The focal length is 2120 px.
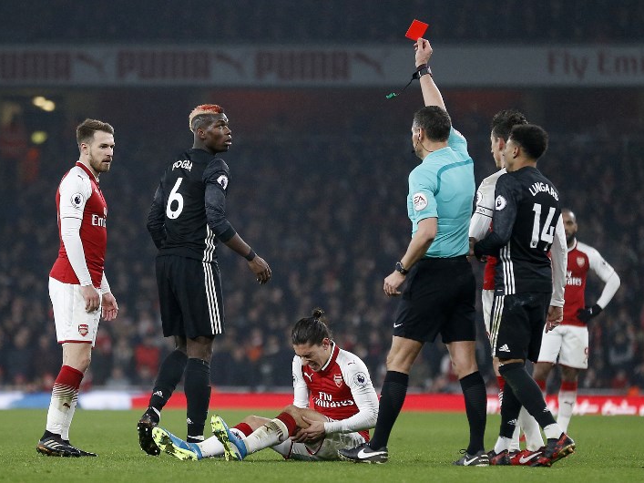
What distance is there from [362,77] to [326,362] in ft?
118

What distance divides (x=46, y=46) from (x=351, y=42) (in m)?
7.06

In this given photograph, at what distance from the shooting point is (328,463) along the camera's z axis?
43.1ft

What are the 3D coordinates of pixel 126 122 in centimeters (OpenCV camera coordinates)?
(-548, -333, 5924)

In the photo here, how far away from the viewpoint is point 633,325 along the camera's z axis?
39449mm

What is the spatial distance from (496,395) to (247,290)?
12.3 m

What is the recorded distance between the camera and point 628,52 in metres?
48.5

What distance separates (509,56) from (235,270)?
8953mm

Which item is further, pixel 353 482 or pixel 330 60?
pixel 330 60

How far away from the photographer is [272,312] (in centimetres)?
4215

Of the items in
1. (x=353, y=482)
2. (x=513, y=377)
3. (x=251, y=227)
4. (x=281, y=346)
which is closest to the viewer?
(x=353, y=482)

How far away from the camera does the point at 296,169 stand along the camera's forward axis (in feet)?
172

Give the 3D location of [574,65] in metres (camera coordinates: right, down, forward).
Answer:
(5.83, -4.08, 48.95)

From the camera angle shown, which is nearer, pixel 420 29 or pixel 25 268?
pixel 420 29

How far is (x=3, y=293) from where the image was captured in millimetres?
43237

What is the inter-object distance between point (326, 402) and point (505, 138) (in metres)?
2.31

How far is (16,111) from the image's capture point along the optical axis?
55.8 m

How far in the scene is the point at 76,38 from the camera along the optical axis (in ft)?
164

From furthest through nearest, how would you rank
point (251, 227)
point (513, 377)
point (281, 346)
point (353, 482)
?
1. point (251, 227)
2. point (281, 346)
3. point (513, 377)
4. point (353, 482)

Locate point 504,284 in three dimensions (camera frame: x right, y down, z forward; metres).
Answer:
(1.14, 0.27, 13.19)

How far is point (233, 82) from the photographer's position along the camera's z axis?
162 ft

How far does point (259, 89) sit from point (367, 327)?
11.6m
